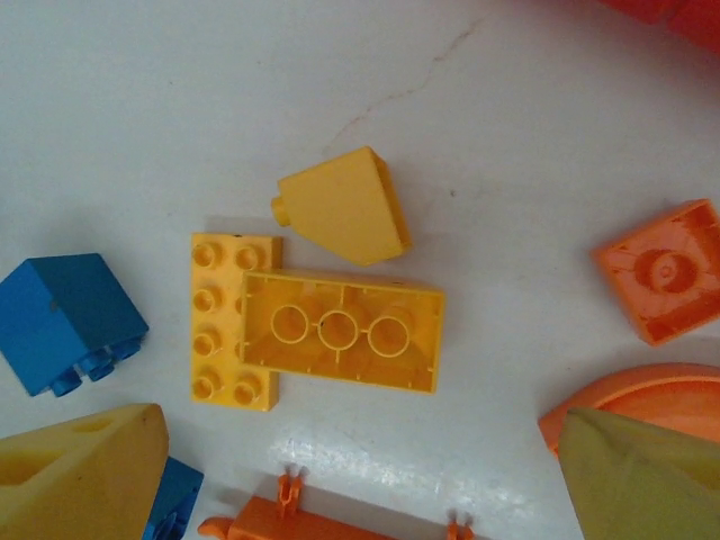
Query: In the photo, does the flat yellow studded plate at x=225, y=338 appear to the left of the hand? (yes/no)
Result: yes
Query: In the photo, does the blue cube brick at x=68, y=321 appear to the left of the hand? (yes/no)
Result: yes
Query: The flat yellow studded plate — depth? Tell me briefly.
Result: Roughly 15.9 cm from the viewpoint.
Query: What is the yellow sloped brick at x=341, y=205's position relative to the fingertips, in the tool frame? Reply in plain English.
Result: 0.6 cm left, 3.3 cm up and 5.0 cm forward from the fingertips.
Query: The upside-down yellow brick at x=343, y=332 is how far from the camera? Tell me briefly.
Result: Maybe 14.0 cm.
Query: How much left-right adjustment before the fingers are lined up with the upside-down yellow brick at x=343, y=332? Tell me briefly.
Result: Should be 0.6 cm left.
